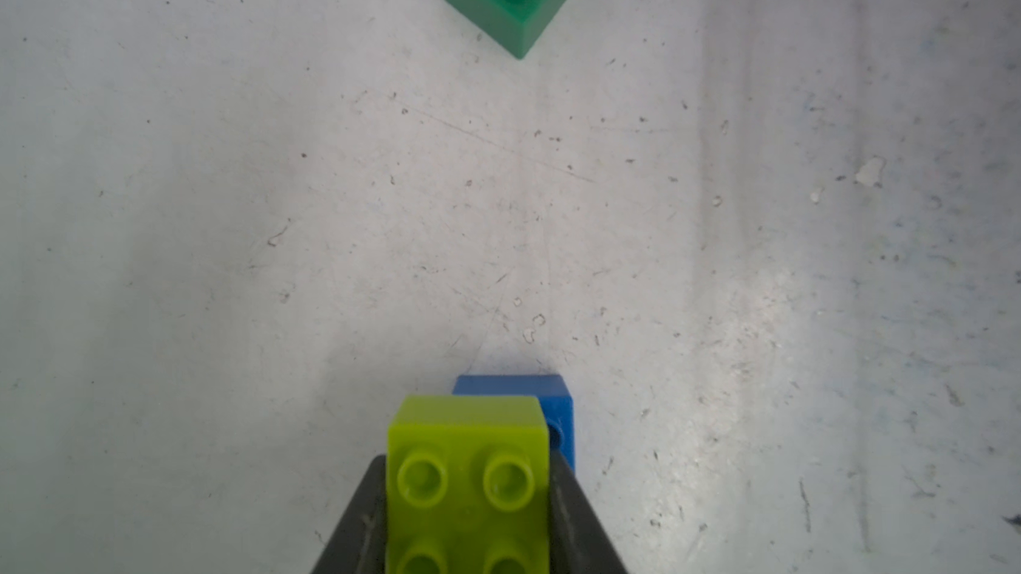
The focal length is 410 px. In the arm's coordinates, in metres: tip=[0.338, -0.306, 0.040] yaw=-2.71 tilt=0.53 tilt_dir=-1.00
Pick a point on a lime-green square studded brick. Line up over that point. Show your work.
Lime-green square studded brick: pixel (466, 496)
Spot straight below the gripper: (465, 470)
Gap right in the image ≈ 0.003 m
Gap up in the image ≈ 0.006 m (as if seen from straight overhead; perspective puts the point's pixel below the landing spot)
Image right, in the arm's axes = (cos(yaw), sin(yaw)) = (cos(-2.71), sin(-2.71)) = (-0.908, -0.418)
Image up, in the arm's axes = (-sin(yaw), cos(yaw)) = (0.418, -0.908)
Move = gap right * image right + gap up * image up = 0.003 * (-0.908, -0.418) + 0.006 * (0.418, -0.908) = (0.000, -0.007) m
New position = tip + move = (0.338, -0.306) + (0.000, -0.007) = (0.338, -0.313) m
Distance to move = sqrt(0.000^2 + (-0.007)^2) = 0.007 m
Lined up to begin with (within 0.02 m)? 0.007 < 0.02, so yes
